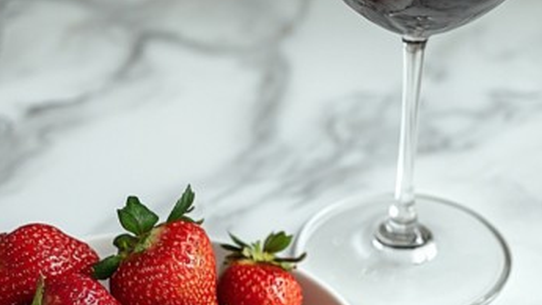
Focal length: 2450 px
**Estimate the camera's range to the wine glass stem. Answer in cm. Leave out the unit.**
90.0

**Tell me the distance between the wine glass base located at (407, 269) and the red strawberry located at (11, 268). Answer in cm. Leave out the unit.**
16.5

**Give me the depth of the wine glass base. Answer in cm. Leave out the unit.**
89.8

